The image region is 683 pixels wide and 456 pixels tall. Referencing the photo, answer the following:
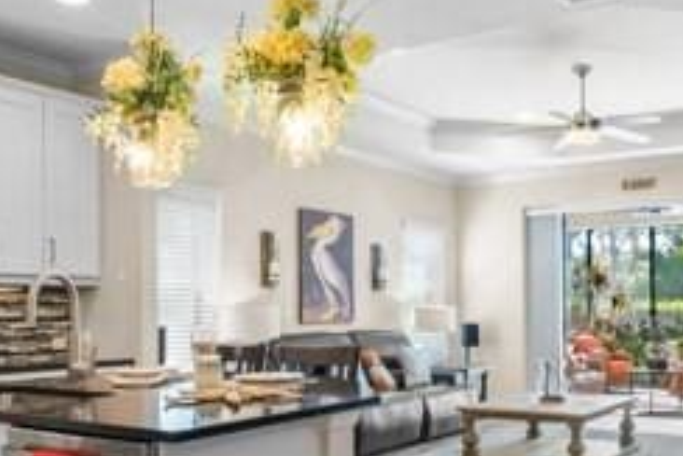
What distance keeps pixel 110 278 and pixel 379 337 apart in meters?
3.01

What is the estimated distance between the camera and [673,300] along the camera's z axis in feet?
35.7

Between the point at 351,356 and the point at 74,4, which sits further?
the point at 351,356

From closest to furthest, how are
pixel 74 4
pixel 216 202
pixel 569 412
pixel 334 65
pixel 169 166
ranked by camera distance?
pixel 334 65, pixel 169 166, pixel 74 4, pixel 569 412, pixel 216 202

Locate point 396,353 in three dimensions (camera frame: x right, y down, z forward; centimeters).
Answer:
(56, 124, 765)

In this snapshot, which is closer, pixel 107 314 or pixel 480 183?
pixel 107 314

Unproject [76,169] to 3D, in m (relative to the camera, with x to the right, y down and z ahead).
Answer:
(-1.72, -0.37, 5.51)

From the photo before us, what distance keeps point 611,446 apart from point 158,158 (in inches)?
184

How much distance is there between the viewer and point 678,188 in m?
8.48

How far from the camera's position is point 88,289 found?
5.67 metres

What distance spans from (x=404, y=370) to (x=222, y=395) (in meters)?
5.10

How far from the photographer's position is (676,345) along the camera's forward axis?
9.66m

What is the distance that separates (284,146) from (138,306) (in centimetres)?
288

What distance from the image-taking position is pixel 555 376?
6.43m

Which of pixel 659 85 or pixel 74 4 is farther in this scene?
pixel 659 85

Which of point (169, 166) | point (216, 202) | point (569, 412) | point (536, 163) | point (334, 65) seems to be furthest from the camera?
point (536, 163)

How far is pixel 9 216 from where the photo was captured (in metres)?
5.12

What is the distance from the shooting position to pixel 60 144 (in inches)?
214

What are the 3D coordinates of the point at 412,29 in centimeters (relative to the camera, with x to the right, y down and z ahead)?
(44, -115, 476)

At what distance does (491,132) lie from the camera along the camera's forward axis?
8.87 metres

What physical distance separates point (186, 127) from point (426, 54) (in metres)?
3.17

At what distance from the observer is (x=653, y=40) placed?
5.62 metres

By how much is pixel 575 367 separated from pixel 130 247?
6.33 m
